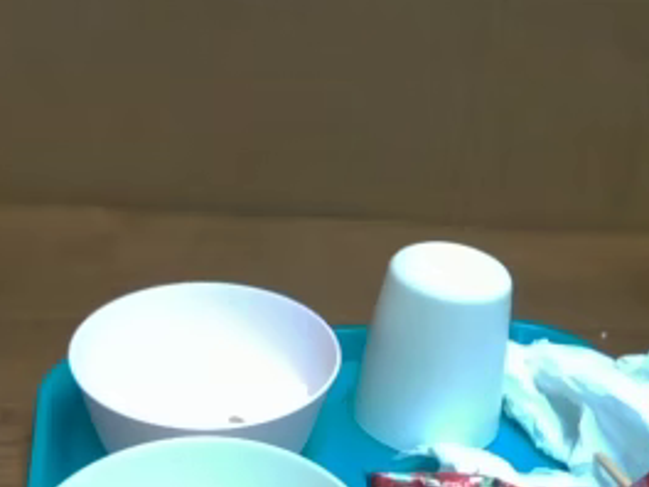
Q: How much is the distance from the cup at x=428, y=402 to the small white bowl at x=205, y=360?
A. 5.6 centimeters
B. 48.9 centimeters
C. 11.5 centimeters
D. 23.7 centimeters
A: C.
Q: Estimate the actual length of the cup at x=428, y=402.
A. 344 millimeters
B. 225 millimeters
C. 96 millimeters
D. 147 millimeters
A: C.
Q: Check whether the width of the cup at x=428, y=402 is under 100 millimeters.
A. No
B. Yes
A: B.
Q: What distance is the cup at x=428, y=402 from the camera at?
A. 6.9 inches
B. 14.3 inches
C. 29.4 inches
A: B.
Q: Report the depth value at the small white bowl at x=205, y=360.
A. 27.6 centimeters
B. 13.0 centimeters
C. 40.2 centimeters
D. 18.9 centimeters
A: C.
